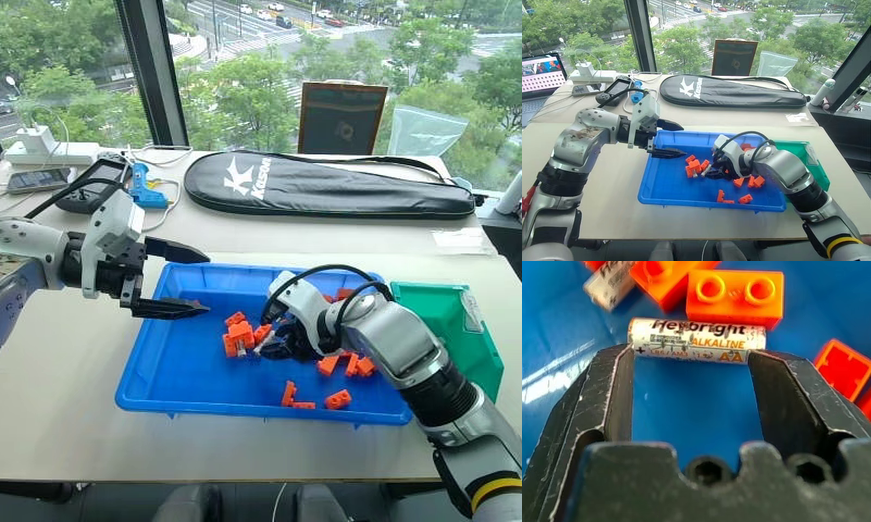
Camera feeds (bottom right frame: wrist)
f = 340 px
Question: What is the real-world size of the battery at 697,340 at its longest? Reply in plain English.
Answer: Probably 1.9 inches.

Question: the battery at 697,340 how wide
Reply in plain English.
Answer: Around 0.5 inches, I'd say.

